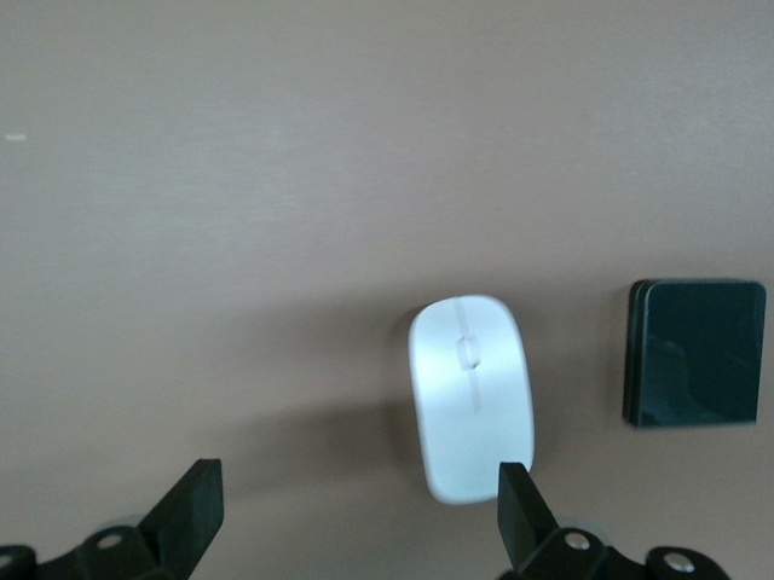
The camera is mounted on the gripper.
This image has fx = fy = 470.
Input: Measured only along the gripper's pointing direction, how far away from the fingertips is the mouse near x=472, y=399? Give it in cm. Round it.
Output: 6 cm
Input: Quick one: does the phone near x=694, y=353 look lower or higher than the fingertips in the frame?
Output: higher
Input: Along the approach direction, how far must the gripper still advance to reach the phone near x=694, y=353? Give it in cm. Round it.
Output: 9 cm
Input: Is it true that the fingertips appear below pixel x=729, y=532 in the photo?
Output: no
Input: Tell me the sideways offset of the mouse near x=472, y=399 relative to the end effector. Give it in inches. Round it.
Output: 2 in right
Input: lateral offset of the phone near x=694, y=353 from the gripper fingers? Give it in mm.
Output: 175 mm right
